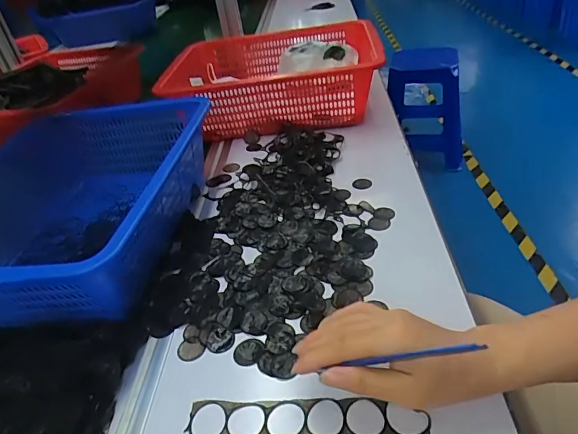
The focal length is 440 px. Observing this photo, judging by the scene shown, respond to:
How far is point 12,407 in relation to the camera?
39.4 cm

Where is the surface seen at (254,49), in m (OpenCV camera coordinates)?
(-0.071, -0.350, 0.921)

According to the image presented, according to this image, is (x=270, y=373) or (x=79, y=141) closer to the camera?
(x=270, y=373)

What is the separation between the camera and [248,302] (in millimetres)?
467

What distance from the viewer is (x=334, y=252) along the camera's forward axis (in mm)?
520

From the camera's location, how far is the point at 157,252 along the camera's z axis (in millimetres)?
544

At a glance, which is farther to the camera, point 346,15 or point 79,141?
point 346,15

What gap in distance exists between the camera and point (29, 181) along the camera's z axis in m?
0.717

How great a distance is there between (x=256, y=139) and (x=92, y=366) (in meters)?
0.485

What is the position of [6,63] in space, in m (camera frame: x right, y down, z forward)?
(-0.639, -0.347, 0.994)

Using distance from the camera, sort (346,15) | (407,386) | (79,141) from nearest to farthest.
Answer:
(407,386) → (79,141) → (346,15)

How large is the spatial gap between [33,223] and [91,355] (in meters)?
0.416

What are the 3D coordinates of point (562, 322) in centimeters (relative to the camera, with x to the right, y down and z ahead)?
(20.0, 7.7, 32.2)

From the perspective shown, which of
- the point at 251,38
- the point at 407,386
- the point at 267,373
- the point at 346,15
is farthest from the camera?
the point at 346,15

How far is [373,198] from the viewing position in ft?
1.974

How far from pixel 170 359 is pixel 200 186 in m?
0.306

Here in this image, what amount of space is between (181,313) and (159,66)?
4.592 feet

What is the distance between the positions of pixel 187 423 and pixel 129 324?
0.138m

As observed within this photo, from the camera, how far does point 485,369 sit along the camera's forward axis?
0.995 feet

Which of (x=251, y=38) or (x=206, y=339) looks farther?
(x=251, y=38)

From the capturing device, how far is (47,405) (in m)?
0.393

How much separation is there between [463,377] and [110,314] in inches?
13.29

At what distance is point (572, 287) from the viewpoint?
133.9cm
